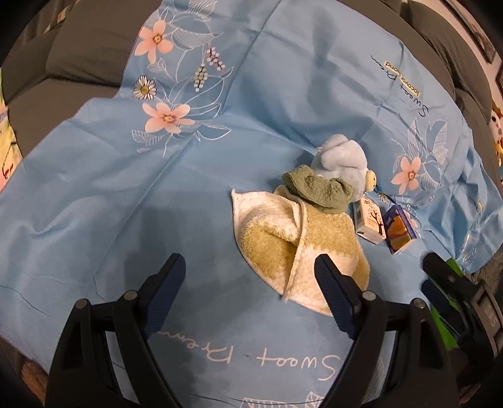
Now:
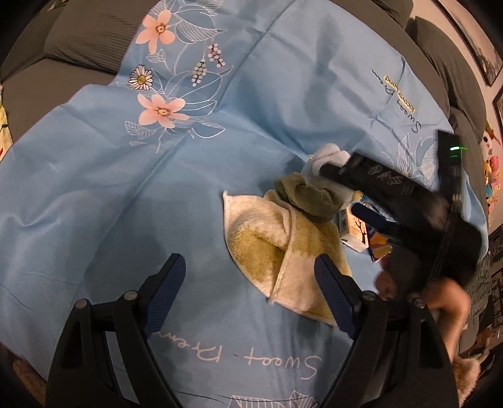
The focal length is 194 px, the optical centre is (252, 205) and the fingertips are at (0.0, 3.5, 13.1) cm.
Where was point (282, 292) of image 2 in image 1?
[295, 288]
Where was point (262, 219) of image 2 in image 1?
[271, 214]
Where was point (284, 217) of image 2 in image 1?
[294, 210]
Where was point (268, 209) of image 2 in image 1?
[277, 204]
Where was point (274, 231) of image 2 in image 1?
[284, 225]
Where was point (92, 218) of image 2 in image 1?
[102, 223]
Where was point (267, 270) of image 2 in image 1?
[279, 266]
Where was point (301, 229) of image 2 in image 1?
[312, 222]
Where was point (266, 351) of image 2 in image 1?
[280, 351]
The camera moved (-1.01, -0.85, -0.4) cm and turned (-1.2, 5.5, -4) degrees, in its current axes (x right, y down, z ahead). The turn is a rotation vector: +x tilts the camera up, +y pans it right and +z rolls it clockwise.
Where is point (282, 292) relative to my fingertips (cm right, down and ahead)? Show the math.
In image 1: (295, 288)
Lens distortion: too large to triangulate
Depth by eye ≈ 17.7 cm
Right of the camera ≈ 3.0 cm
Down from the camera ≈ 8.6 cm
From the fingertips = (right, down, depth) - fingertips = (3.0, 8.6, 17.7) - (0.0, 3.5, 13.1) = (3.0, 5.1, 4.6) cm
Between the fingers? no
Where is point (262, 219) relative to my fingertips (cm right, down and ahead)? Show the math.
In image 1: (271, 214)
Lens distortion: small
Without the rotation = (271, 214) rotated by (1.2, -5.5, 4) degrees = (252, 211)
Parallax in x = 252 - 262 = -10 px
Pixels from centre = 252 - 252 = 0 px
Depth = (focal length · move right - pixels from centre · move ahead) / parallax = (194 · (-1.01) - 0 · (-0.4)) / (-10) = (-195.94 - 0) / (-10) = -195.94 / (-10) = 19.6 cm
Right of the camera = (x - centre x) · depth / focal length = (262 - 252) · 19.6 / 194 = 1.0 cm
Down from the camera = (y - centre y) · depth / focal length = (219 - 205) · 19.6 / 194 = 1.4 cm
From the fingertips = (right, down, depth) - fingertips = (1.0, 1.4, 19.6) - (0.0, 3.5, 13.1) = (1.0, -2.1, 6.5) cm
Between the fingers? no
